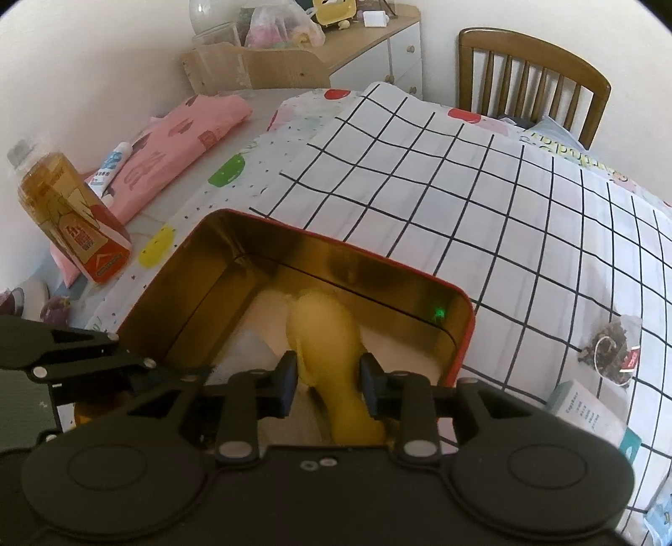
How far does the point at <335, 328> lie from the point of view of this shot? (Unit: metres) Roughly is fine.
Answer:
About 0.15 m from the camera.
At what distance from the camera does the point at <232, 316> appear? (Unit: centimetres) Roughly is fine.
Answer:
Approximately 23 cm.
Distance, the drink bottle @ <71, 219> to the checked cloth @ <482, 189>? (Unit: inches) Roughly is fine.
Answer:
Looks like 15 in.
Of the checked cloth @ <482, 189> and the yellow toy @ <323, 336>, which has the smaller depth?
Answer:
That's the yellow toy.
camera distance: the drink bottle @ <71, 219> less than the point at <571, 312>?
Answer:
no
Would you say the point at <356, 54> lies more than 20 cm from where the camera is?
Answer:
yes
